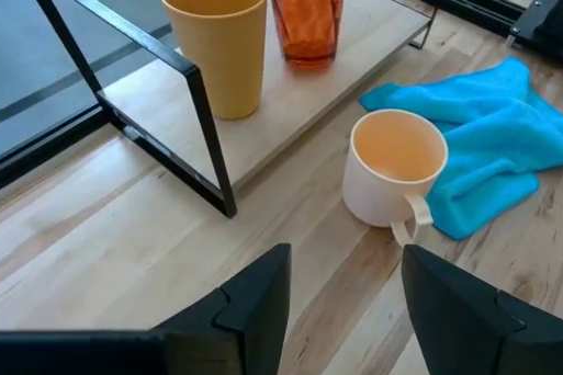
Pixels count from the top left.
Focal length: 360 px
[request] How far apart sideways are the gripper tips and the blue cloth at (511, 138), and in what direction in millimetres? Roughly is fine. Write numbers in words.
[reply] Two hundred twelve millimetres to the right.
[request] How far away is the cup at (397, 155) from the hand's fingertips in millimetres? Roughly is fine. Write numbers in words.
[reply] Two hundred seventy-four millimetres.
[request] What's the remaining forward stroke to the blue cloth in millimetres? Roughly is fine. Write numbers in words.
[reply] Three hundred sixteen millimetres.
